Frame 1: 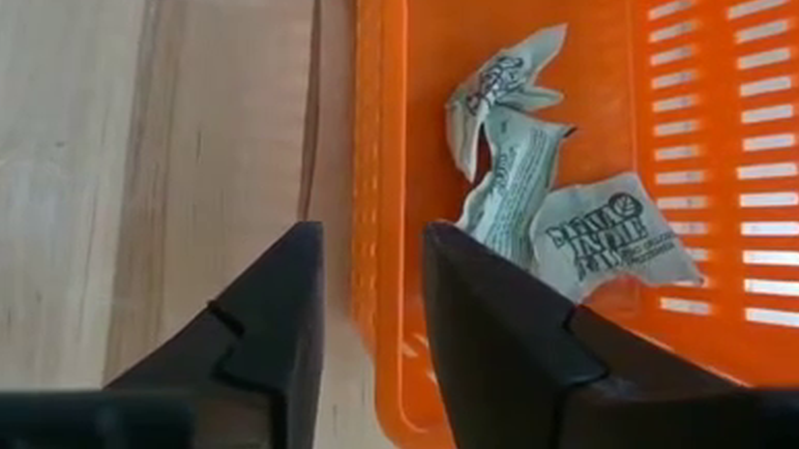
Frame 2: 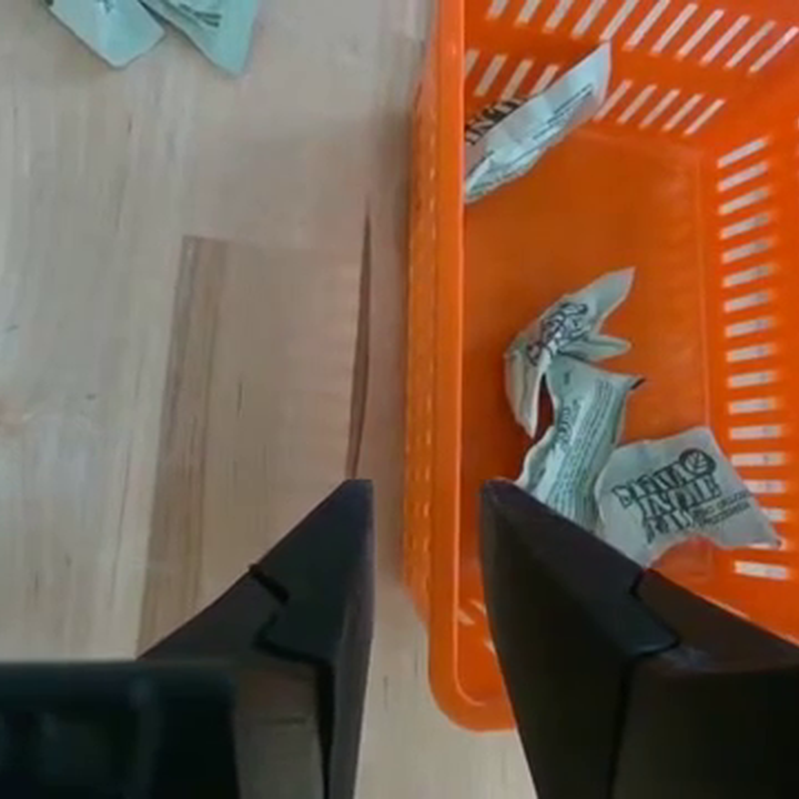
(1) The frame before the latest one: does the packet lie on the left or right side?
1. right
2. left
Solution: 1
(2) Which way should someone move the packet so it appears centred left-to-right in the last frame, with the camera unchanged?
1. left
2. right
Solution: 1
